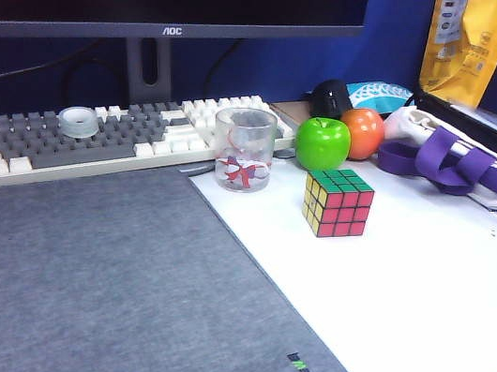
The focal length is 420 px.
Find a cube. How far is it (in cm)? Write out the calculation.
Location: (338, 199)
Edge pixels: (303, 203), (371, 203)
Size in the image = 371 - 303 = 68 px
True size ≈ 7.8 cm
Depth = focal length * true size / size in the image = 420 * 7.8 / 68 = 48.2 cm
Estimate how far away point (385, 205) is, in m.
0.550
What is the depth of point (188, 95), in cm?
70.4
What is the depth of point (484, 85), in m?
0.743
